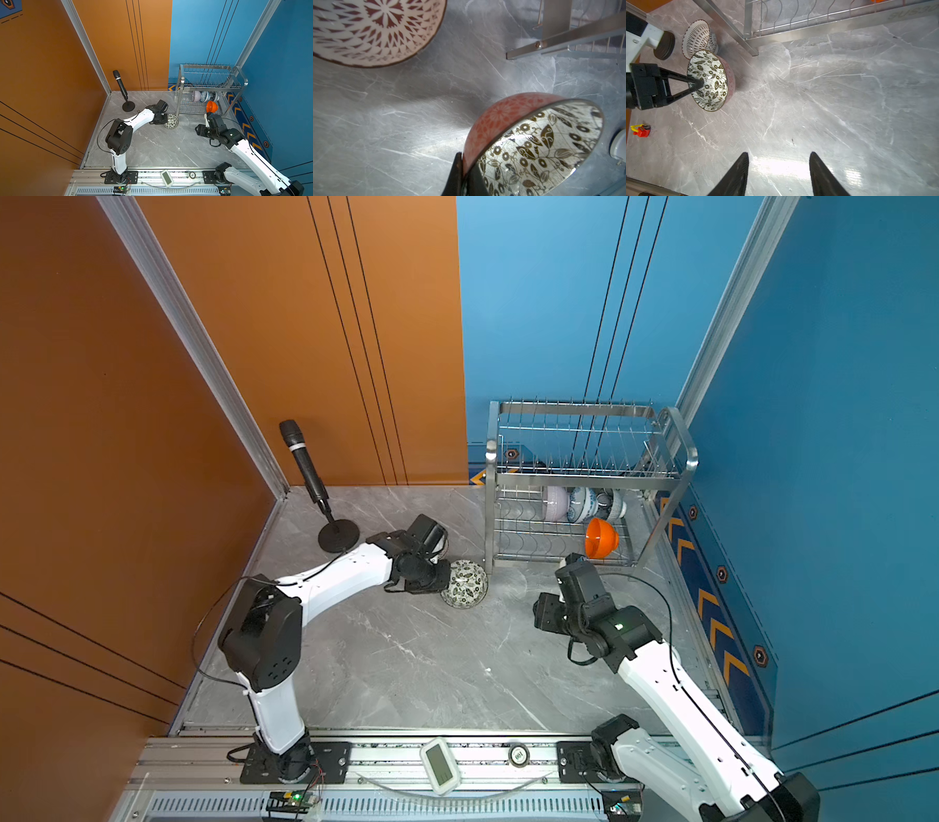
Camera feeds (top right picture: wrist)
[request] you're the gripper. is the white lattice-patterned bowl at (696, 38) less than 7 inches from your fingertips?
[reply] No.
